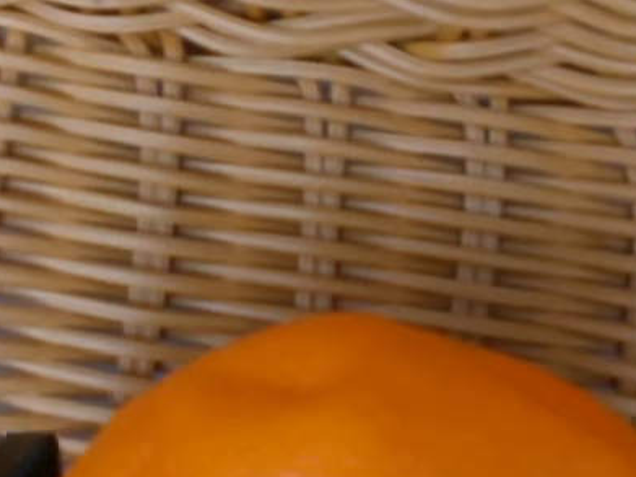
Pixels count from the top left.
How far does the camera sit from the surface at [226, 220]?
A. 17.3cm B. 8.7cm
A
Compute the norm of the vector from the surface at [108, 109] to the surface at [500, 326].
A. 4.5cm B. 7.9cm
B
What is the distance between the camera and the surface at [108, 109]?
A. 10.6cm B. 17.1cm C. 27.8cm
B
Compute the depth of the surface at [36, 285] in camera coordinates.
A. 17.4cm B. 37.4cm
A
